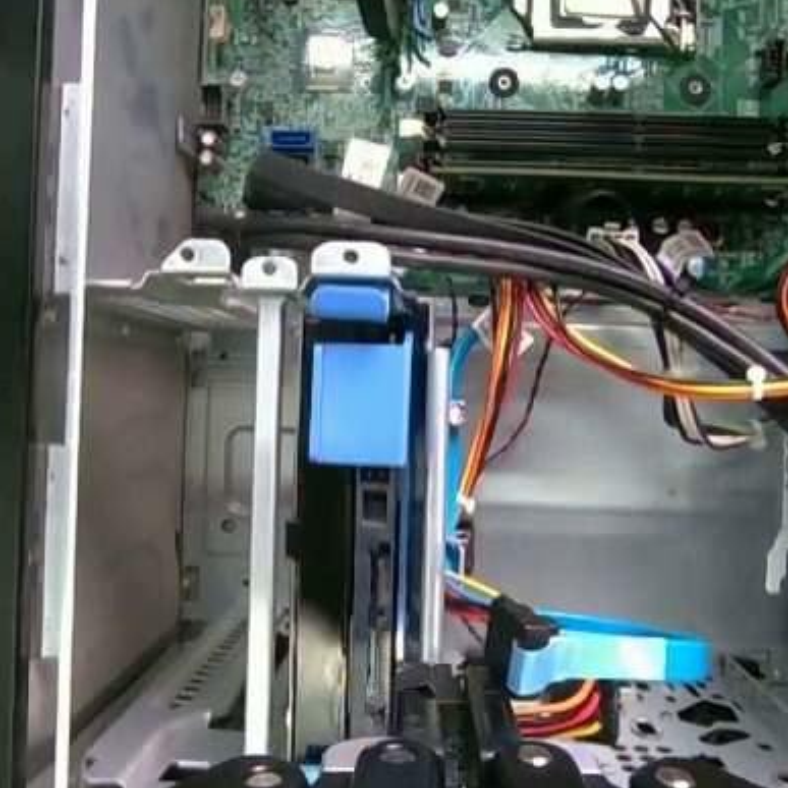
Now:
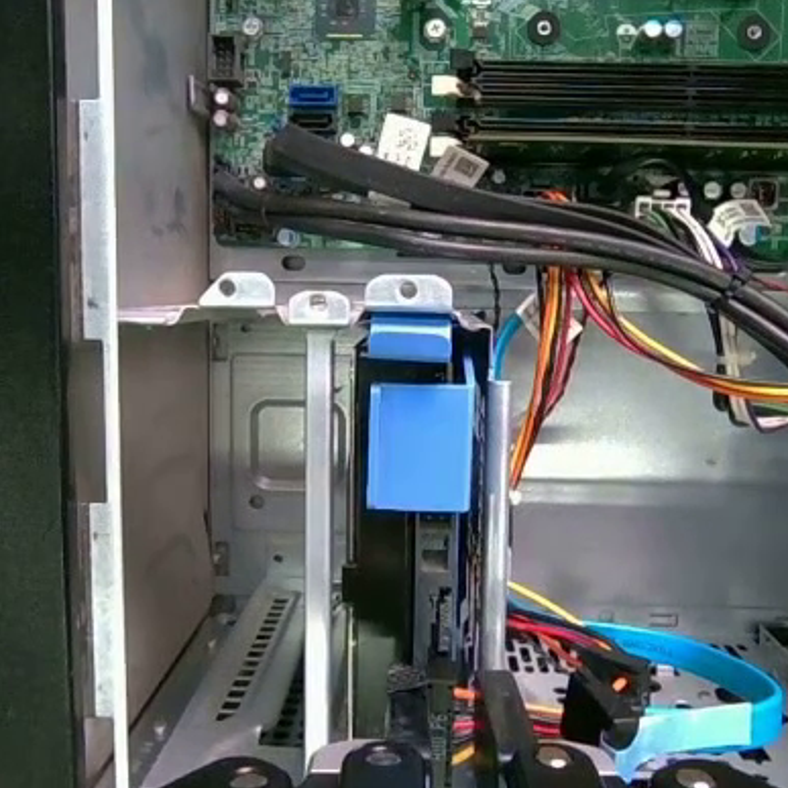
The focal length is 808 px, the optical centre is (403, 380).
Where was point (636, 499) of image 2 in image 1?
[599, 528]
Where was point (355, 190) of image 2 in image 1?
[321, 208]
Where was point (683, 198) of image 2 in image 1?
[632, 230]
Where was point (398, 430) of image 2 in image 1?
[338, 385]
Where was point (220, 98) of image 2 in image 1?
[207, 140]
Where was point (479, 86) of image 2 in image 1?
[444, 131]
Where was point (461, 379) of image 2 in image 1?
[399, 341]
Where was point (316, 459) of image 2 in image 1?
[264, 417]
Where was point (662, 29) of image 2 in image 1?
[611, 83]
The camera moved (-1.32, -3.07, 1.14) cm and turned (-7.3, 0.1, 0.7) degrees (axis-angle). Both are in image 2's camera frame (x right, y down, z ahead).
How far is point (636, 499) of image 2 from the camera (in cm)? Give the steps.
In image 1: (599, 528)
Lens distortion: small
Without the rotation = (599, 528) rotated by (7.3, -0.1, -0.7) degrees = (596, 421)
Shift in y = 421 - 499 = -78 px
Pixels from centre = 421 - 380 = 41 px
Depth = (focal length × move down - pixels from centre × move ahead) / shift = (808 × (-3.07) - 41 × 1.14) / (-78) = (-2480.56 - 46.74) / (-78) = -2527.3 / (-78) = 32.4 cm
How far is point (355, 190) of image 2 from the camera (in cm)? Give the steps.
In image 1: (321, 208)
Lens distortion: small
Without the rotation = (321, 208) rotated by (7.3, -0.1, -0.7) degrees = (314, 98)
Shift in y = 98 - 190 = -92 px
Pixels from centre = 98 - 380 = -282 px
Depth = (focal length × move down - pixels from centre × move ahead) / shift = (808 × (-3.07) - (-282) × 1.14) / (-92) = (-2480.56 - (-321.48)) / (-92) = -2159.08 / (-92) = 23.5 cm
